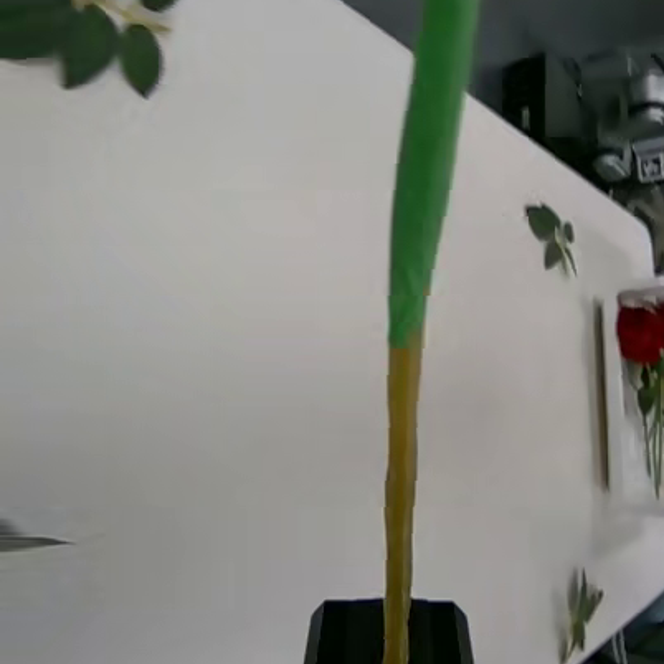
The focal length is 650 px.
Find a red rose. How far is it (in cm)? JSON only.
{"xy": [640, 334], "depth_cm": 99.6}
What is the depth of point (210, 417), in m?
0.443
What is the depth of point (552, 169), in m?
0.981
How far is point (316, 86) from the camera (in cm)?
56.5
